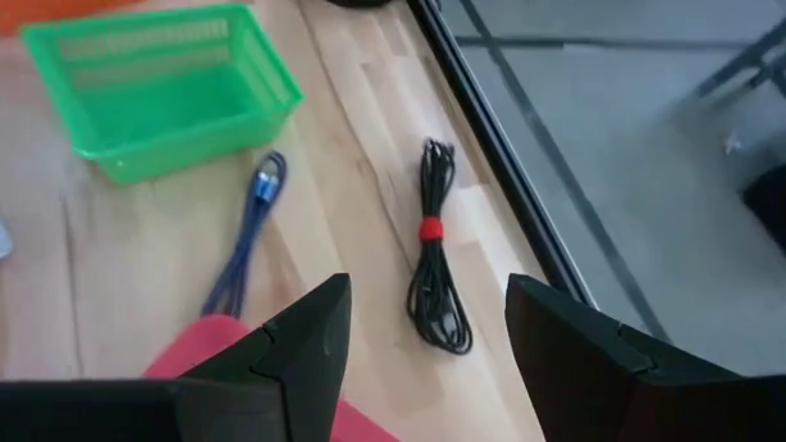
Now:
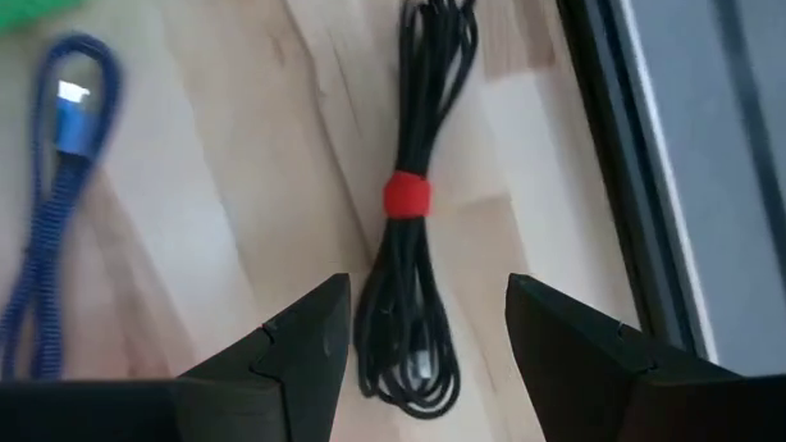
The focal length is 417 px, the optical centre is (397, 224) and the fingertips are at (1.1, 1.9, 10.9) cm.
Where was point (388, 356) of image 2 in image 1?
[430, 317]
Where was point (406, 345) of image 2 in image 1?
[440, 310]
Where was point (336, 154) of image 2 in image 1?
[390, 217]
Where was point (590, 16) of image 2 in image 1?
[504, 161]
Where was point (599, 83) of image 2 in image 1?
[514, 190]
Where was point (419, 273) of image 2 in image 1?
[442, 269]
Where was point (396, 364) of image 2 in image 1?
[434, 322]
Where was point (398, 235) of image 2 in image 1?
[430, 246]
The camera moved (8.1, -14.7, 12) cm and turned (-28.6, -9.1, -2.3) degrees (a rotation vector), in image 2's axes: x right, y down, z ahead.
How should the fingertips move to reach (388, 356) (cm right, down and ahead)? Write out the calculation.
Same point in image 1: (430, 317)
Lens distortion: small
Without the rotation = (430, 317) rotated by (28.6, 9.1, 2.3) degrees = (501, 106)
Disparity in y = 106 - 356 = -250 px
Pixels from centre = 106 - 224 = -118 px
Depth = (focal length * move down - pixels from centre * move ahead) / disparity = (417 * (-14.7) - (-118) * 12) / (-250) = (-6129.9 - (-1416)) / (-250) = -4713.9 / (-250) = 18.9 cm
Right of the camera = (x - centre x) * depth / focal length = (388 - 397) * 18.9 / 417 = -0.4 cm
Down from the camera = (y - centre y) * depth / focal length = (356 - 224) * 18.9 / 417 = 6.0 cm
From the fingertips = (right, down, depth) - fingertips = (-0.4, 6.0, 18.9) - (1.1, 1.9, 10.9) = (-1.5, 4.1, 8.0) cm
Between the fingers? no
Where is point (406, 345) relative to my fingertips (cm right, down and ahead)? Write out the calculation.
Same point in image 1: (440, 310)
Lens distortion: small
Without the rotation = (440, 310) rotated by (28.6, 9.1, 2.3) degrees = (513, 99)
Disparity in y = 99 - 345 = -246 px
Pixels from centre = 99 - 224 = -125 px
Depth = (focal length * move down - pixels from centre * move ahead) / disparity = (417 * (-14.7) - (-125) * 12) / (-246) = (-6129.9 - (-1500)) / (-246) = -4629.9 / (-246) = 18.8 cm
Right of the camera = (x - centre x) * depth / focal length = (406 - 397) * 18.8 / 417 = 0.4 cm
Down from the camera = (y - centre y) * depth / focal length = (345 - 224) * 18.8 / 417 = 5.5 cm
From the fingertips = (right, down, depth) - fingertips = (0.4, 5.5, 18.8) - (1.1, 1.9, 10.9) = (-0.7, 3.6, 7.9) cm
Between the fingers? no
